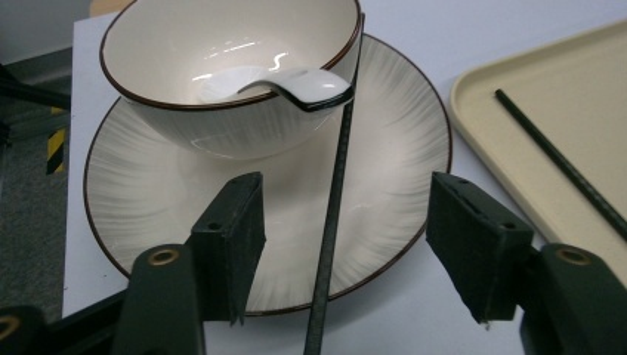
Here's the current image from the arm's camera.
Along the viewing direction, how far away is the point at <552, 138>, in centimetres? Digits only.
18.2

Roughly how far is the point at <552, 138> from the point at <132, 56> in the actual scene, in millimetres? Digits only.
229

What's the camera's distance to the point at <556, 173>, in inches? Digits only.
6.7

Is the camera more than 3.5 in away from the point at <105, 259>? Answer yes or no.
Yes.

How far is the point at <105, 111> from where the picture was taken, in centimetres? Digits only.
22.2

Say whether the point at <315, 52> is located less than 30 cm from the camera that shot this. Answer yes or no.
Yes.

